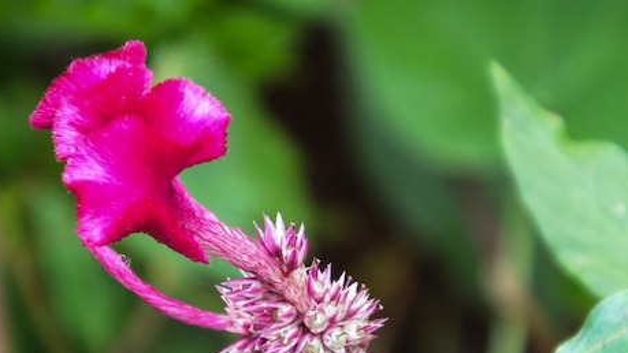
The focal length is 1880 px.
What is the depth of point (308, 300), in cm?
24.5
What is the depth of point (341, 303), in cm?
24.5
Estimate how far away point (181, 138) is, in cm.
23.7
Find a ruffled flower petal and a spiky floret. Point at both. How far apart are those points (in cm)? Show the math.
Ruffled flower petal: pixel (132, 145), depth ≈ 23.8 cm
Spiky floret: pixel (297, 318), depth ≈ 24.4 cm
Difference in the image plane ≈ 3.1 cm
Depth difference = 24.4 - 23.8 = 0.6 cm
Distance = sqrt(difference in the image plane^2 + depth difference^2) = sqrt(3.1^2 + 0.6^2) = 3.2 cm
